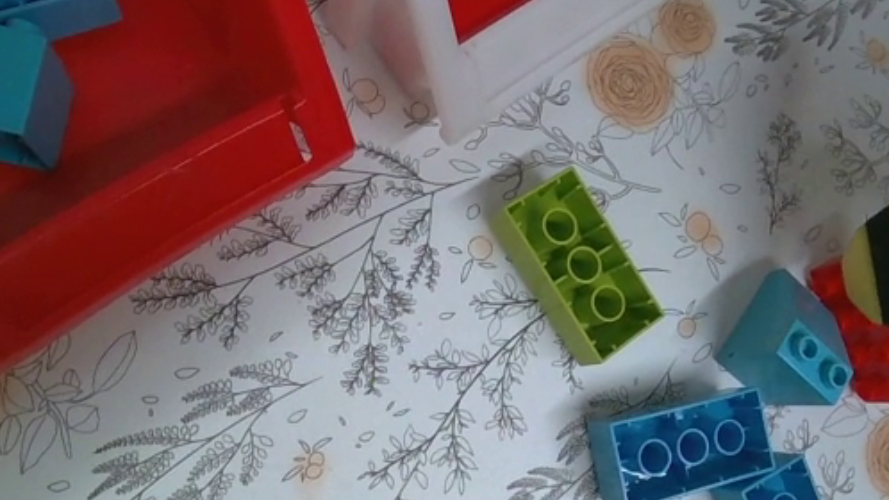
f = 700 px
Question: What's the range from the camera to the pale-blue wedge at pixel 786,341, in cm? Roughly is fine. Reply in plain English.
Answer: Seen from the camera, the pale-blue wedge at pixel 786,341 lies at a depth of 25 cm.

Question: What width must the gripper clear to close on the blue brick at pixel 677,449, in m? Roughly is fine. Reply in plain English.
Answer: The blue brick at pixel 677,449 is approximately 0.03 m in width.

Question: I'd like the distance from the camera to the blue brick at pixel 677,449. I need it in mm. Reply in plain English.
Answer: The distance between the lens and the blue brick at pixel 677,449 is 247 mm.

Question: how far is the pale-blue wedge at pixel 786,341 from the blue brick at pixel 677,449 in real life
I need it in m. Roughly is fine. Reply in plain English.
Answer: The distance separating the blue brick at pixel 677,449 and the pale-blue wedge at pixel 786,341 is roughly 0.05 m.

